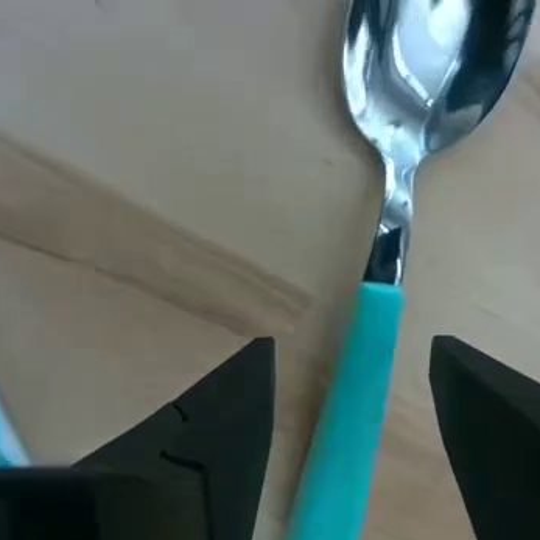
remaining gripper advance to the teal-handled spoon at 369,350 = 8 millimeters
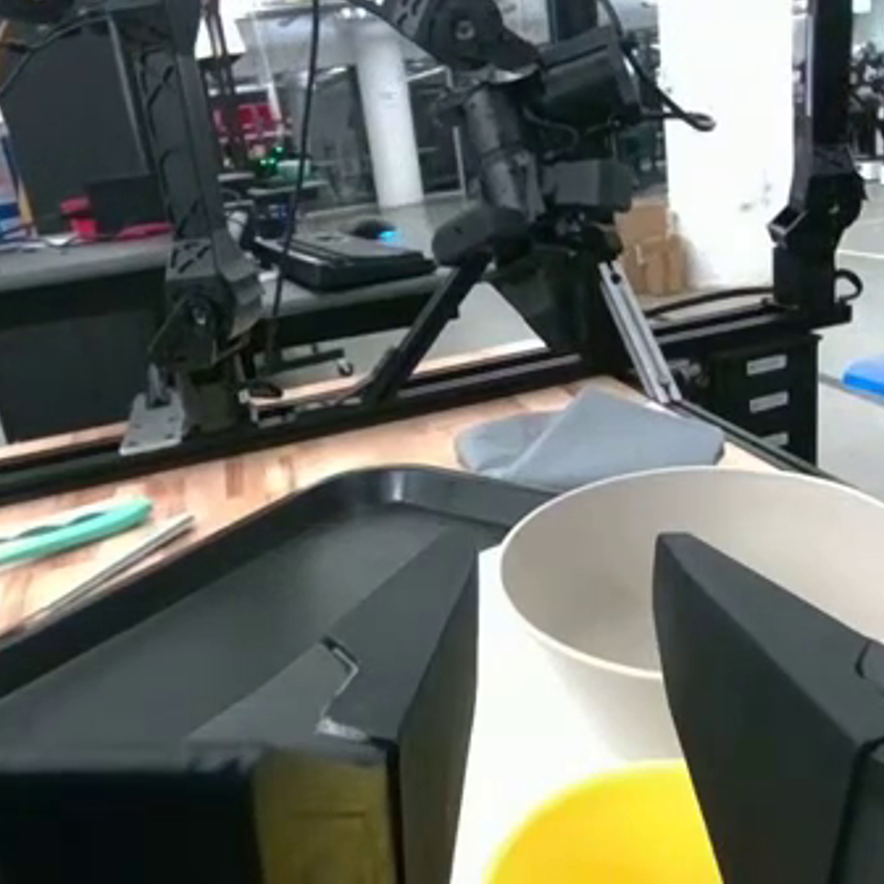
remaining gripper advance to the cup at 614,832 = 63 millimeters
